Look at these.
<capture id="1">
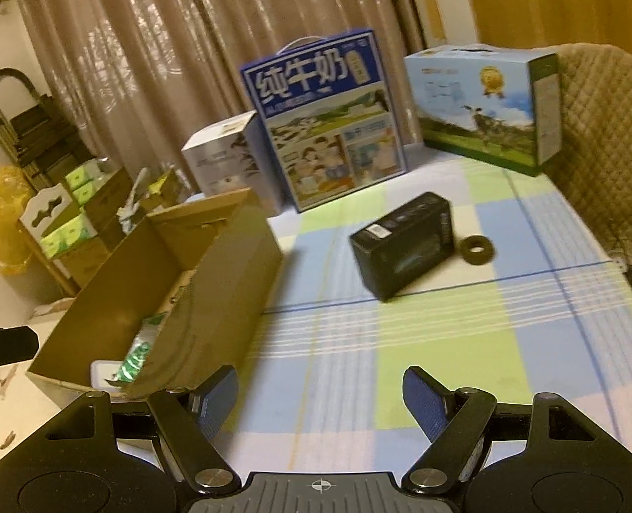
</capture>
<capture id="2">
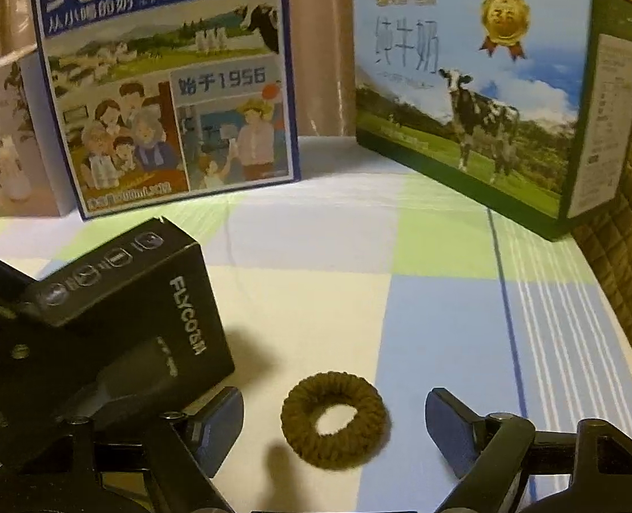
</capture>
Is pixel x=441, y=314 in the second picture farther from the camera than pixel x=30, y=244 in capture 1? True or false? False.
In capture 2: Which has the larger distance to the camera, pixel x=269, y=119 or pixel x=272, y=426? Pixel x=269, y=119.
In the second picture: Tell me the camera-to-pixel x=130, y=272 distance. 15.7 centimeters.
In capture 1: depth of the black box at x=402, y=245 40.6 centimeters.
